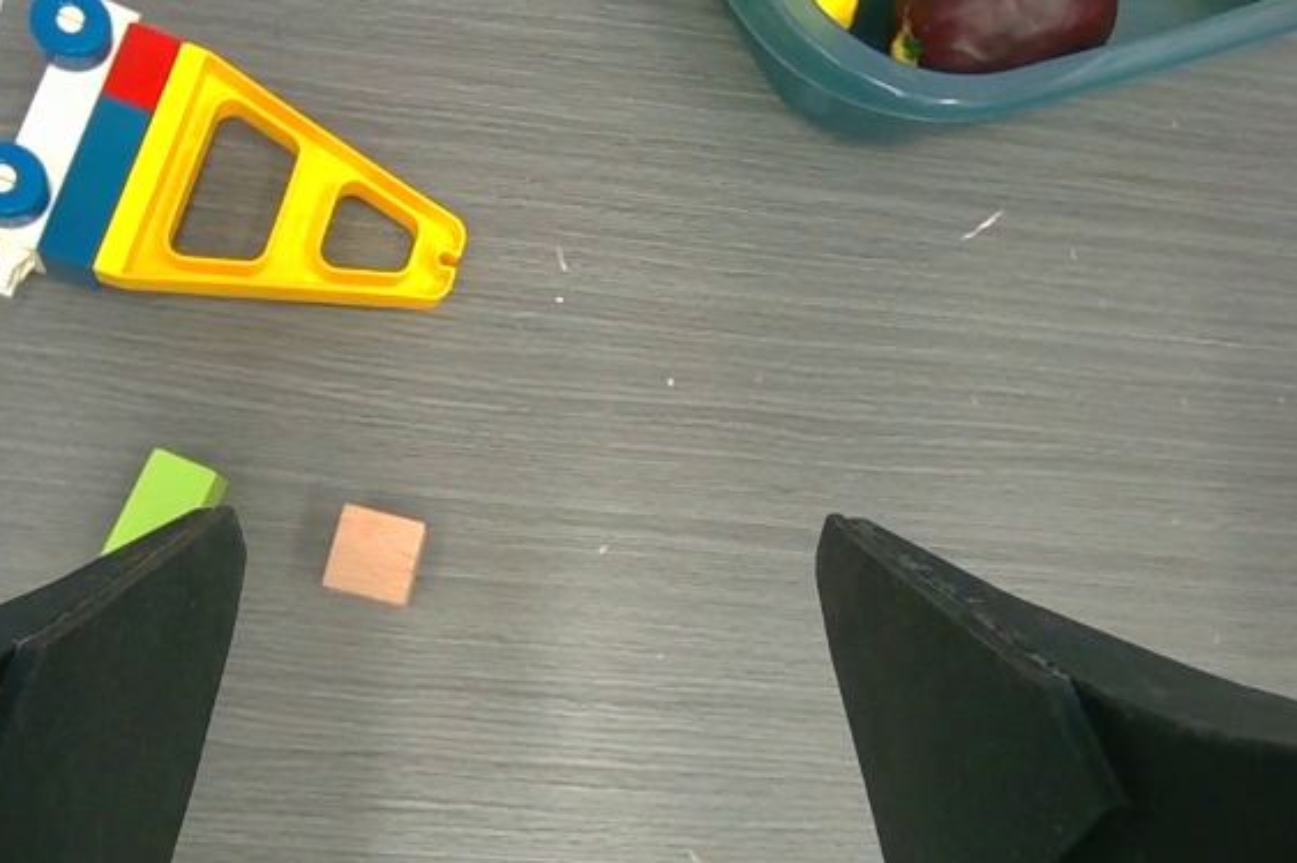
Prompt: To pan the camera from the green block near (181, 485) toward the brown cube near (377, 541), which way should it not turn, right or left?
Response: left

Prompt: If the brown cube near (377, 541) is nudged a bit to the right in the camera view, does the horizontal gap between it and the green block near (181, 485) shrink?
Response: no

